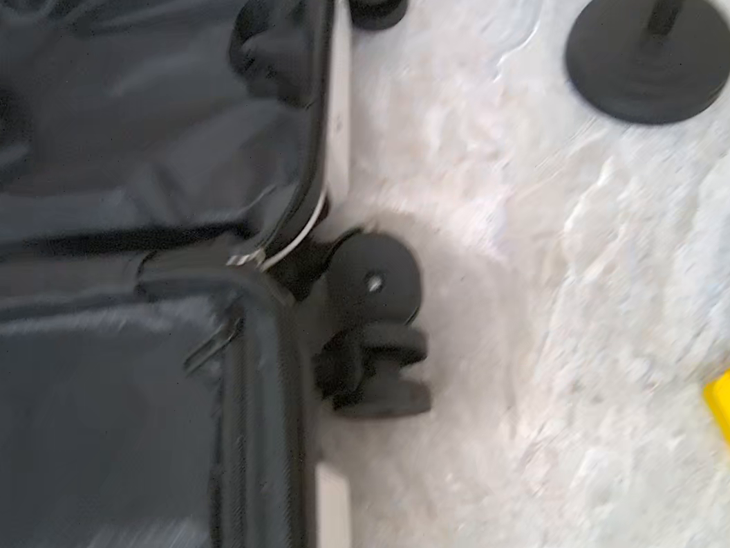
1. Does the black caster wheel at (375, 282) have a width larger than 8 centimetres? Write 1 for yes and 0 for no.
0
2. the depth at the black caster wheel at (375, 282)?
~0.286 metres
